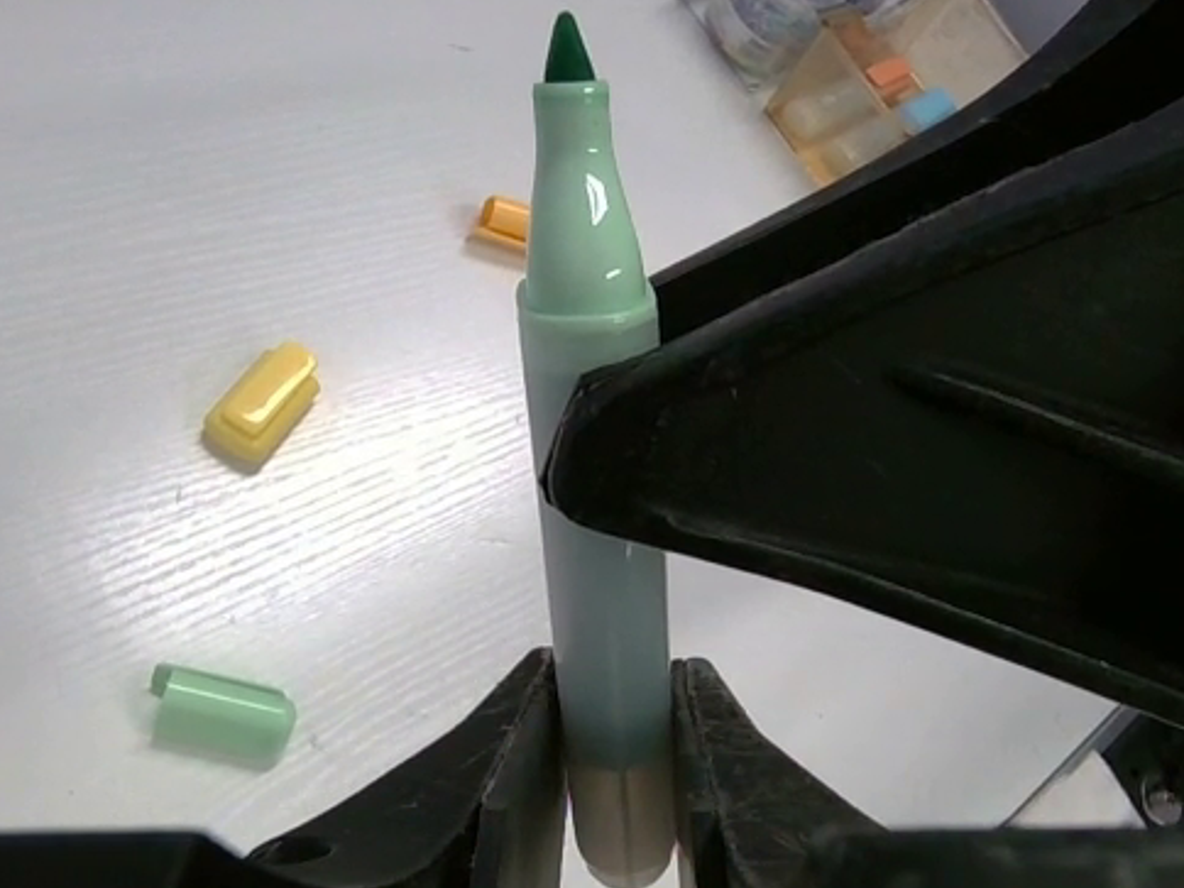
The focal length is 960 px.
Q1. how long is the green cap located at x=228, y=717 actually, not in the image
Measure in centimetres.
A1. 3.8 cm

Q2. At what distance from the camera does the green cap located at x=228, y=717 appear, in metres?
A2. 0.297 m

